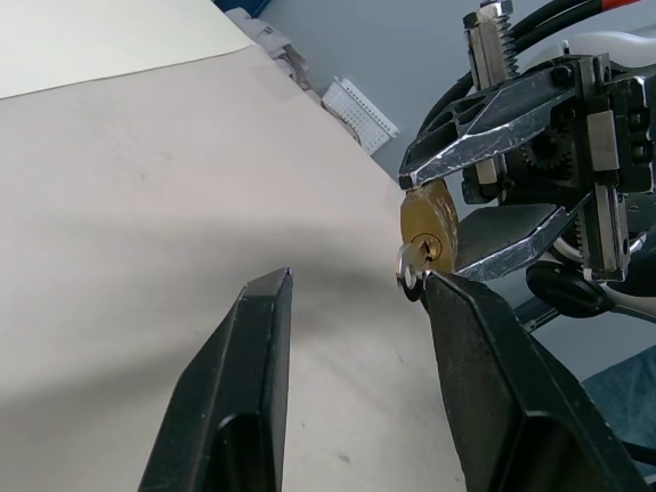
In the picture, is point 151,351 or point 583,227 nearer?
point 583,227

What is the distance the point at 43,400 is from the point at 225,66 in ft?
1.40

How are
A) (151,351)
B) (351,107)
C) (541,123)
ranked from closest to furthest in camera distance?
1. (541,123)
2. (151,351)
3. (351,107)

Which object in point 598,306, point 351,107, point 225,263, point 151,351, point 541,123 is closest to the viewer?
point 541,123

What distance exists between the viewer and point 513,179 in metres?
0.16

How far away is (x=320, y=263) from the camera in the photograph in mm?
372

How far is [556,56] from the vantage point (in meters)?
0.16

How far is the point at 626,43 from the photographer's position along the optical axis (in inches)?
5.98

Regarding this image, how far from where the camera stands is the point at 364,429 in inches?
10.96

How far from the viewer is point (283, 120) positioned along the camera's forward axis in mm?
520

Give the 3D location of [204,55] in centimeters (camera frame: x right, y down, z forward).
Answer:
(-13.2, -20.4, 48.0)

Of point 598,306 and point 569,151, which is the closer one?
point 569,151

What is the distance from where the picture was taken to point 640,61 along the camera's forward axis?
14.9 centimetres

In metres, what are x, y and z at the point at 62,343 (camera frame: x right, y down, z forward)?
(-0.110, 0.040, 0.182)

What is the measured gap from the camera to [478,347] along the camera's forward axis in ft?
0.24

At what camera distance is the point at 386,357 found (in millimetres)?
349

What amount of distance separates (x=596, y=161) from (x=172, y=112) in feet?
1.03

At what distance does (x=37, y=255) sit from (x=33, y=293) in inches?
0.86

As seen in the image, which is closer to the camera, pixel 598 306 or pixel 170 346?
pixel 170 346

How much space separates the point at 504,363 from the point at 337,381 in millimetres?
236

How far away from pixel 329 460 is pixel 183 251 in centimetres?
14.6

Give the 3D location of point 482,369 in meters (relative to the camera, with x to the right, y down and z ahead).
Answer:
(0.024, 0.019, 0.070)
